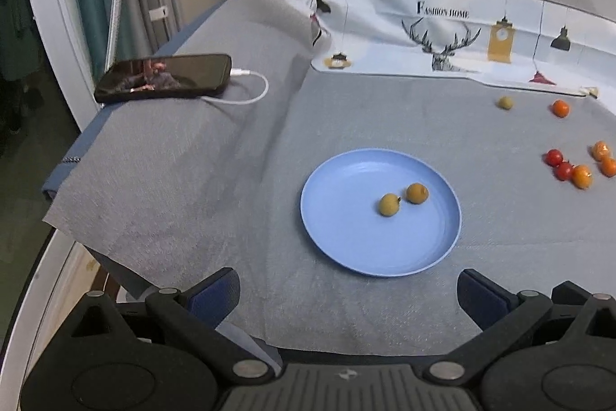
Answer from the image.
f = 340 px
the blue plate measured width (m) = 0.200
d(the blue plate at (341, 195), the phone at (198, 75)) (m) = 0.232
more distant of the orange fruit at (581, 179) / the phone = orange fruit
the grey cloth at (181, 191) camera range (m) = 0.269
